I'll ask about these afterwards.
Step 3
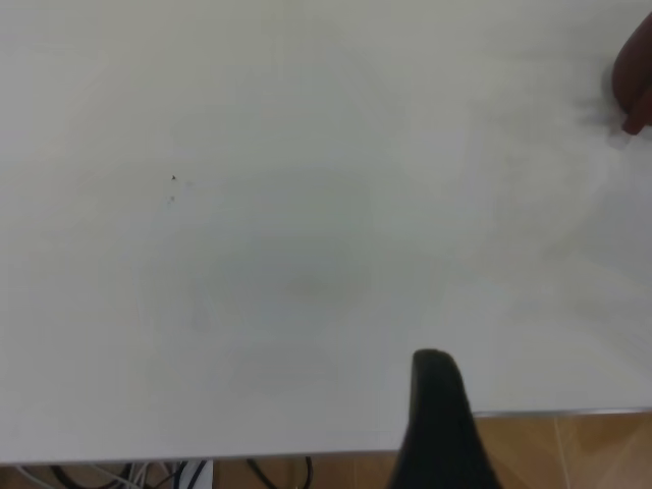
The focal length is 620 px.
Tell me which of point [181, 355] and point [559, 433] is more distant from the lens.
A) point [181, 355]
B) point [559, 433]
B) point [559, 433]

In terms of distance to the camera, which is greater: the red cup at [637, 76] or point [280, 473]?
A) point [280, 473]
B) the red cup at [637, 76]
A) point [280, 473]

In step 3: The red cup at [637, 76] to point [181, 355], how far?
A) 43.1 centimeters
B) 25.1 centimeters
A) 43.1 centimeters

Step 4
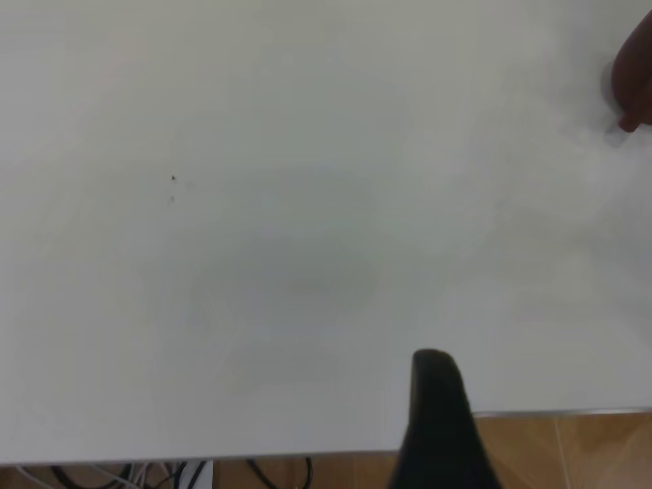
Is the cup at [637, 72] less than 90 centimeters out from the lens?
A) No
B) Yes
B) Yes

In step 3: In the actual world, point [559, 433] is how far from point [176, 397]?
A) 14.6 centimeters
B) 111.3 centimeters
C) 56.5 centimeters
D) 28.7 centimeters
B) 111.3 centimeters

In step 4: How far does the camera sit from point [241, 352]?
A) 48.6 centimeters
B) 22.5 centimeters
A) 48.6 centimeters

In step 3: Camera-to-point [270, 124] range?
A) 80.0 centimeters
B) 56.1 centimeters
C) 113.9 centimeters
B) 56.1 centimeters

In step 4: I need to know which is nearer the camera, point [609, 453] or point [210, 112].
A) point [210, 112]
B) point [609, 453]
A) point [210, 112]

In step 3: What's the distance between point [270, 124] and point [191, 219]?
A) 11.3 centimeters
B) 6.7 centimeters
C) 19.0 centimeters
A) 11.3 centimeters

